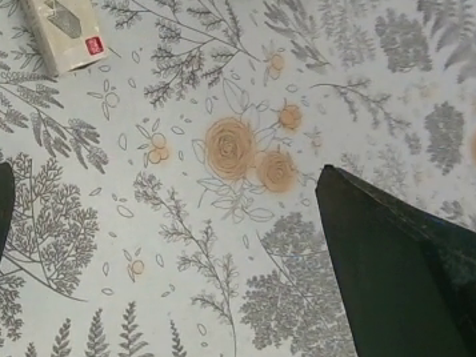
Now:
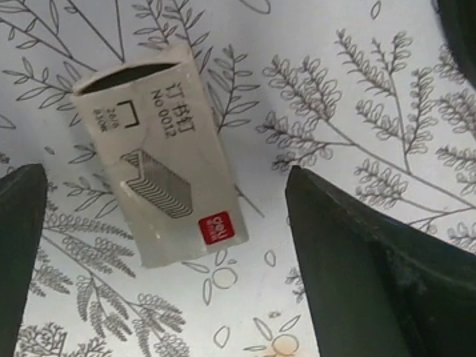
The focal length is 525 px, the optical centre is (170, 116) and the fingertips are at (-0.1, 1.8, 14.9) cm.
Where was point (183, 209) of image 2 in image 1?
[77, 33]
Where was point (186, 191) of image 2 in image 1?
[77, 23]
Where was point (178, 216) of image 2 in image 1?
[74, 37]
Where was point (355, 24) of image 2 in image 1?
out of view
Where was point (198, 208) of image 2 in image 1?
[84, 33]
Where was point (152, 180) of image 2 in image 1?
[60, 16]
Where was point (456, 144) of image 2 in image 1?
[193, 5]
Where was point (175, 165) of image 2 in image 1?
[71, 9]
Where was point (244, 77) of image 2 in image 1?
out of view
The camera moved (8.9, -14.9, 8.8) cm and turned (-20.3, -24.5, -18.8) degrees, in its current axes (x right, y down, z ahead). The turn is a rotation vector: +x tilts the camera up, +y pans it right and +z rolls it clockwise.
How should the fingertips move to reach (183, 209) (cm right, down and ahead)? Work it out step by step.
Same point in image 1: (77, 33)
Lens distortion: small
Corrected for the turn = (77, 33) rotated by (20.3, 24.5, 18.8) degrees = (380, -175)
Disparity in y = -175 − 209 = -384 px
Pixels from centre = -175 − 116 = -291 px
Depth = (focal length × move down − pixels from centre × move ahead) ÷ disparity = (525 × (-14.9) − (-291) × 8.8) ÷ (-384) = (-7822.5 − (-2560.8)) ÷ (-384) = -5261.7 ÷ (-384) = 13.7 cm
Right of the camera = (x − centre x) × depth ÷ focal length = (183 − 170) × 13.7 ÷ 525 = 0.3 cm
Down from the camera = (y − centre y) × depth ÷ focal length = (209 − 116) × 13.7 ÷ 525 = 2.4 cm
Offset = (right, down, depth) − fingertips = (0.3, 2.4, 13.7) − (-0.1, 1.8, 14.9) = (0.4, 0.6, -1.2) cm
Between the fingers? yes
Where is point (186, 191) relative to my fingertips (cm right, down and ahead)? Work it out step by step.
Same point in image 1: (77, 23)
Lens distortion: small
Corrected for the turn = (77, 23) rotated by (20.3, 24.5, 18.8) degrees = (384, -188)
Disparity in y = -188 − 191 = -379 px
Pixels from centre = -188 − 116 = -304 px
Depth = (focal length × move down − pixels from centre × move ahead) ÷ disparity = (525 × (-14.9) − (-304) × 8.8) ÷ (-379) = (-7822.5 − (-2675.2)) ÷ (-379) = -5147.3 ÷ (-379) = 13.6 cm
Right of the camera = (x − centre x) × depth ÷ focal length = (186 − 170) × 13.6 ÷ 525 = 0.4 cm
Down from the camera = (y − centre y) × depth ÷ focal length = (191 − 116) × 13.6 ÷ 525 = 1.9 cm
Offset = (right, down, depth) − fingertips = (0.4, 1.9, 13.6) − (-0.1, 1.8, 14.9) = (0.5, 0.1, -1.3) cm
Between the fingers? yes
